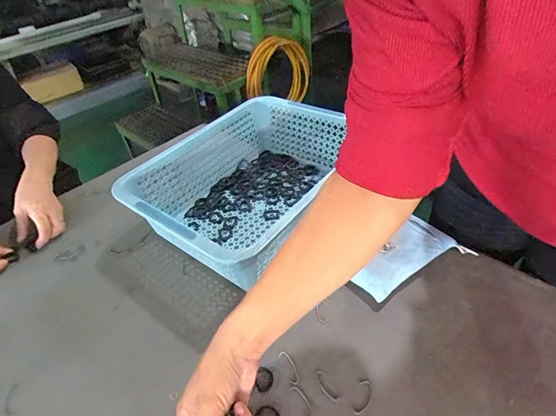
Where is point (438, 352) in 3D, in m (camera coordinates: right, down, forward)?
(0.194, 0.175, 0.438)

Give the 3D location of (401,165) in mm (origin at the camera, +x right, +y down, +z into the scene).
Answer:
(109, -38, 318)

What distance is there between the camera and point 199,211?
669 millimetres

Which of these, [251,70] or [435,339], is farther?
[251,70]

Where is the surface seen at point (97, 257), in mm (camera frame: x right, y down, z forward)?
(-311, 84, 597)

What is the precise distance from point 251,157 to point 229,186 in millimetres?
100

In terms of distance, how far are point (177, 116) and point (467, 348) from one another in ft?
7.390

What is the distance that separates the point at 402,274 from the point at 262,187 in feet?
1.063

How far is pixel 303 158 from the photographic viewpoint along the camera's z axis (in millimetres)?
762

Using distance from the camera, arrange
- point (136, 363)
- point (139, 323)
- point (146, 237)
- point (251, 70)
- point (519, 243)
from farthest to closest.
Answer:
point (251, 70) > point (146, 237) > point (519, 243) > point (139, 323) > point (136, 363)

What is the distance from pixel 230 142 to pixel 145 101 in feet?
5.654

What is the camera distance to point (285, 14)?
1676 mm

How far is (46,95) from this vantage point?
88.70 inches

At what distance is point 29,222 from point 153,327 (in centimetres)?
35.2

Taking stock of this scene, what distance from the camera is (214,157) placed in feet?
2.328

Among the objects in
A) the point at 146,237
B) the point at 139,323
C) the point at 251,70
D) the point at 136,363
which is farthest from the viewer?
the point at 251,70

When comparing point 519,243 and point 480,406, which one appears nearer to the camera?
point 480,406

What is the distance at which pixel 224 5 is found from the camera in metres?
2.206

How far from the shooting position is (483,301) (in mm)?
485

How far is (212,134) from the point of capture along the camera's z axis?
69.4 centimetres

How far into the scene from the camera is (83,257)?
1.970 feet

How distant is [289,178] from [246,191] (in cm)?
9.2

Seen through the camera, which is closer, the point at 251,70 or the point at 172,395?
the point at 172,395
